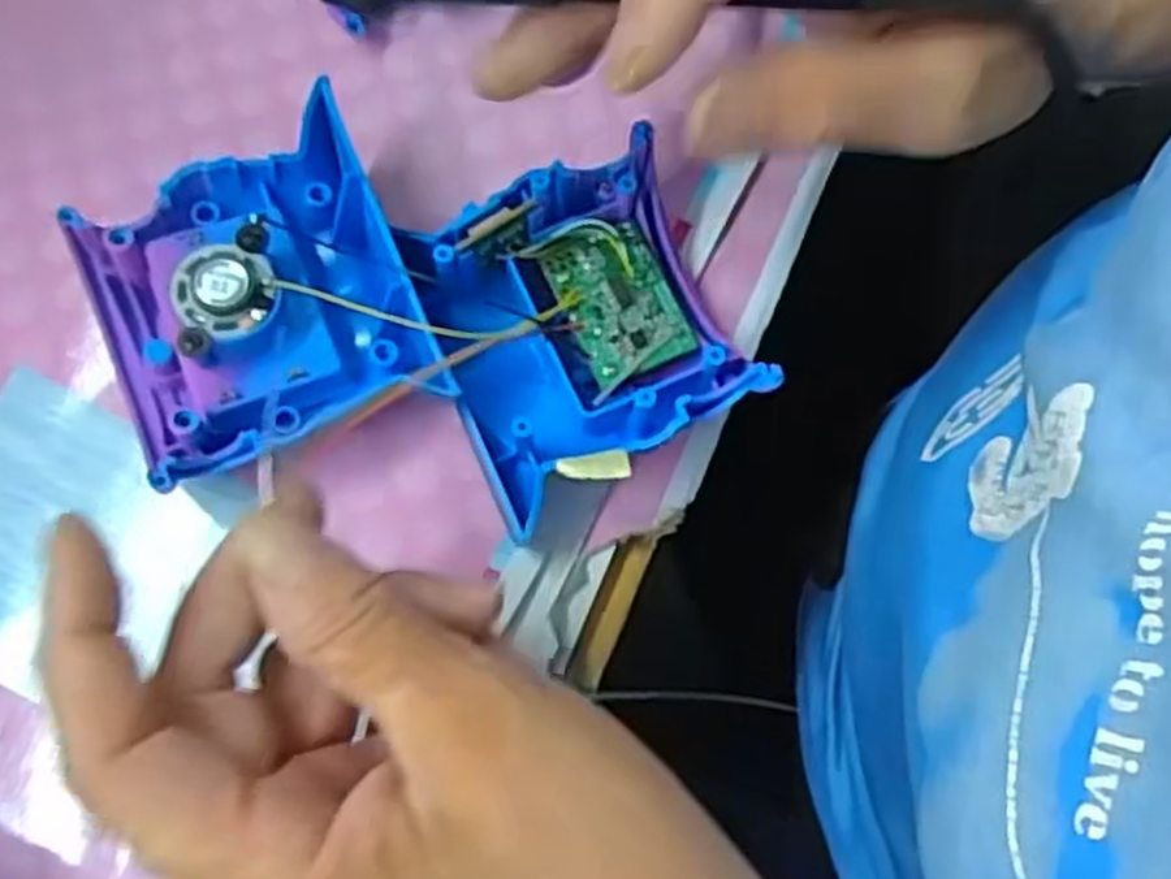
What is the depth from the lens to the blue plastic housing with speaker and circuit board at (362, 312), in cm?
28.2
